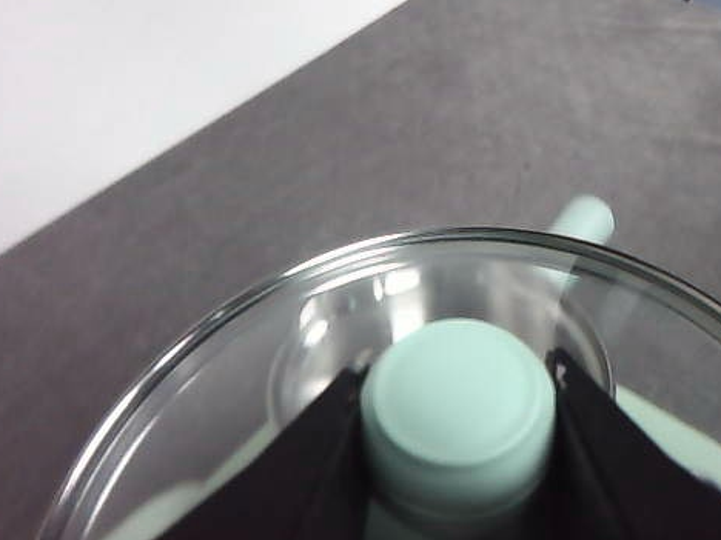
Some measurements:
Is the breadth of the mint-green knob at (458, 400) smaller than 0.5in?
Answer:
no
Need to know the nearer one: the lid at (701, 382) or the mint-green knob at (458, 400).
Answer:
the mint-green knob
